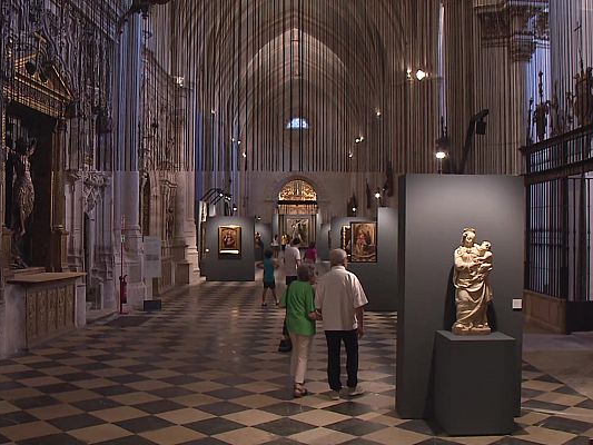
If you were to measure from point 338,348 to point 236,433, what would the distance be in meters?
1.64

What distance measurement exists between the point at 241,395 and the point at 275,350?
279 centimetres

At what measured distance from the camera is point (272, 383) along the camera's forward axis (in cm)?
775

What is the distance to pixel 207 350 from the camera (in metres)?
9.88

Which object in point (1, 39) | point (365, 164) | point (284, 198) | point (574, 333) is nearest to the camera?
point (1, 39)

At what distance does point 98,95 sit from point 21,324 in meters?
6.24

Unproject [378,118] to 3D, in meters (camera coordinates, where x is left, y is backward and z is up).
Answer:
(-4.39, -36.73, 5.55)

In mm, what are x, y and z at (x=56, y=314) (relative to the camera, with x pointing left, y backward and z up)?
(3916, -11144, -1496)

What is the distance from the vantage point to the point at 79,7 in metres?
13.7

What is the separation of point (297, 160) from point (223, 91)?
16.2 metres

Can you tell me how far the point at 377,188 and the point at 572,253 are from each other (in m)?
22.8

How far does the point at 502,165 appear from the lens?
1352cm

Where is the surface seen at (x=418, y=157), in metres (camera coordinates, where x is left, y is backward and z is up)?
(-3.90, -21.98, 2.07)

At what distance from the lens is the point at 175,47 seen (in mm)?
24951

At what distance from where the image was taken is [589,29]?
12.8 m

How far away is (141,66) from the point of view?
59.7 feet

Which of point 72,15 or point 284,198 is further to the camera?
point 284,198

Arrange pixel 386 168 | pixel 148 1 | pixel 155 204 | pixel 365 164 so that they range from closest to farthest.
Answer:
pixel 148 1 < pixel 155 204 < pixel 386 168 < pixel 365 164

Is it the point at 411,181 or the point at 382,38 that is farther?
the point at 382,38

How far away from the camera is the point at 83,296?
1247cm

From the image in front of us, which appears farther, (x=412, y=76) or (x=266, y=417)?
(x=412, y=76)

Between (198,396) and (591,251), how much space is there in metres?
8.72

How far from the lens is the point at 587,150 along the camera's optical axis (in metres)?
10.6
